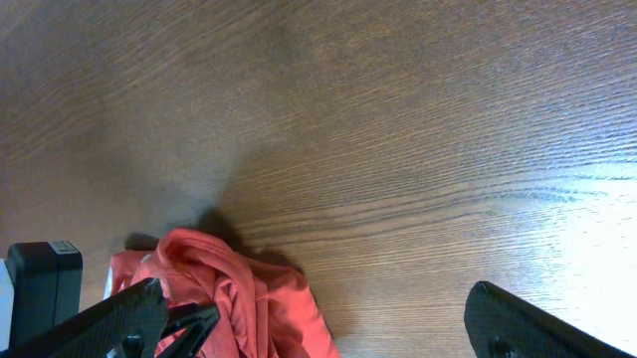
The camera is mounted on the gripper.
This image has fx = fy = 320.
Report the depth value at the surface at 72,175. It's roughly 36 centimeters from the lens.
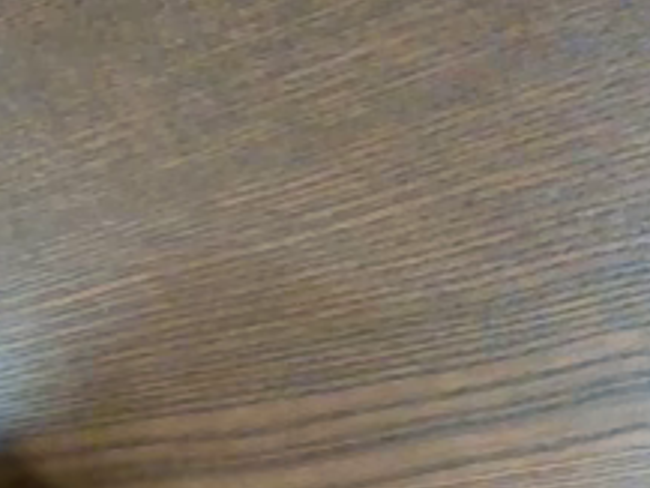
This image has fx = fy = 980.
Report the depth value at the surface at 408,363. It's roughly 24 centimeters from the lens.
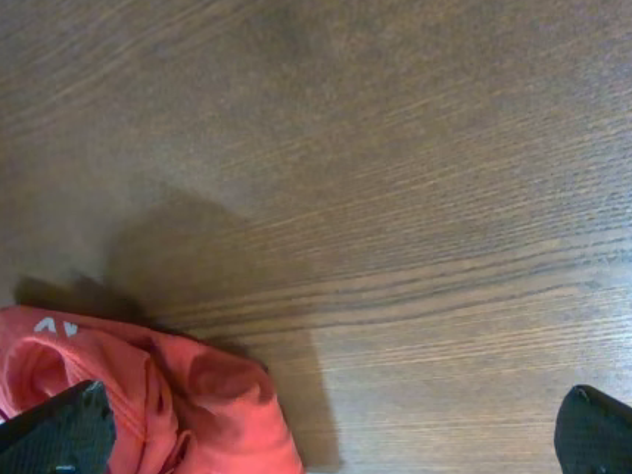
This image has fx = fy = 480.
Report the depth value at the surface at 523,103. It's roughly 20 centimeters from the lens.
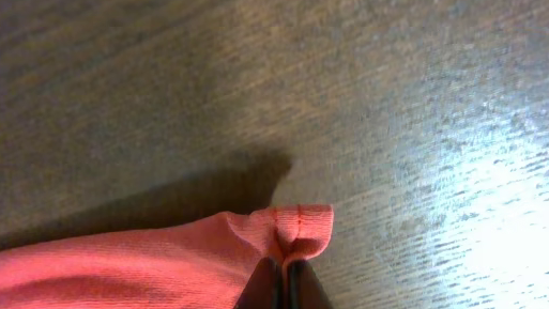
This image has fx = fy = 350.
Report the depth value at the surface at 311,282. It's roughly 8 centimeters from the lens.
